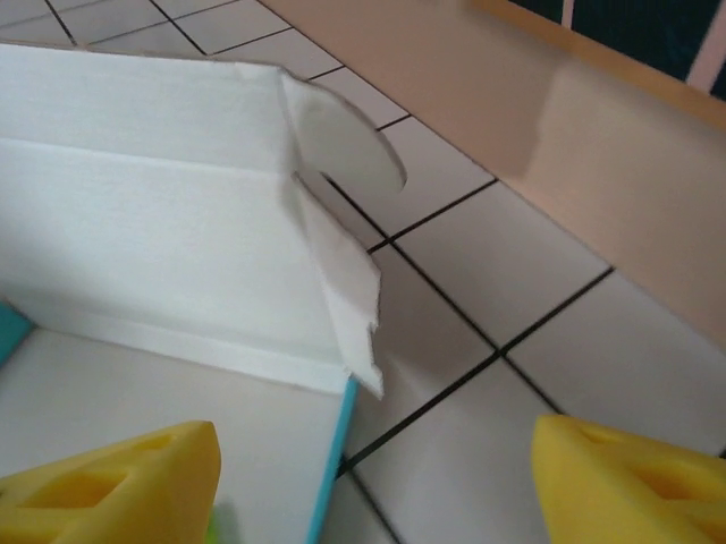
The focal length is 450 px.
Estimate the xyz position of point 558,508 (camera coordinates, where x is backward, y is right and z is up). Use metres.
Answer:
(-0.081, 0.036, -0.042)

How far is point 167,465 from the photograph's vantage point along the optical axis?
73 millimetres

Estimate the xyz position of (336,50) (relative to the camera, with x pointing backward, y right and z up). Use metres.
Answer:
(-0.426, -0.025, 0.217)

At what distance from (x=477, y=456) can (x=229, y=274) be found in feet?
0.471

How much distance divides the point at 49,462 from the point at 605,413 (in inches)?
10.74

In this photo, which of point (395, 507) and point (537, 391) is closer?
point (395, 507)

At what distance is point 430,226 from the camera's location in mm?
299

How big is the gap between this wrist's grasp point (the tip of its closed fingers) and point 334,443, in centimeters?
11.4

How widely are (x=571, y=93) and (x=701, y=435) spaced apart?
0.186 m

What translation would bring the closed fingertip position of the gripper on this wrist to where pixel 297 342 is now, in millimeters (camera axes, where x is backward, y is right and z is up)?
(-102, -30, 6)

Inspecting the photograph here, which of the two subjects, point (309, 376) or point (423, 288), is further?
point (423, 288)

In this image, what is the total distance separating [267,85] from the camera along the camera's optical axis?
79 millimetres

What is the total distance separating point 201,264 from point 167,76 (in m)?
0.079

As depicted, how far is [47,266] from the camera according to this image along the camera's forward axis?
188mm

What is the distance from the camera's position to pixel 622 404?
0.735 ft

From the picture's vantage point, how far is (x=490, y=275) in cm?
27.3

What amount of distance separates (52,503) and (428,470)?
0.171 metres

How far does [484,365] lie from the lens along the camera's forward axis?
0.239m

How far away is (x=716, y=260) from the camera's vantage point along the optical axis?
220 millimetres

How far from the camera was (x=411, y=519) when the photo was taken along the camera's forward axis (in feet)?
0.644

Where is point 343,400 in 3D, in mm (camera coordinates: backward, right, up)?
(-212, -9, -59)

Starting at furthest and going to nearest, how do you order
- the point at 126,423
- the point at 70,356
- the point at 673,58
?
the point at 70,356, the point at 126,423, the point at 673,58

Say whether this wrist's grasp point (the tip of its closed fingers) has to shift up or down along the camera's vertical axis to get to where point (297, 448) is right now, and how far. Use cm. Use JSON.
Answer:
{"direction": "down", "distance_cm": 4.8}

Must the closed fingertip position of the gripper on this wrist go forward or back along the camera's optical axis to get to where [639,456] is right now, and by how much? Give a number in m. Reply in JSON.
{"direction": "back", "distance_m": 0.023}

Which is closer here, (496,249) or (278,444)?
(278,444)

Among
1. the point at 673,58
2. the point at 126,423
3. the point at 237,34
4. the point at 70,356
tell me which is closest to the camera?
the point at 673,58

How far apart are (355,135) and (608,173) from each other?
8.54 inches
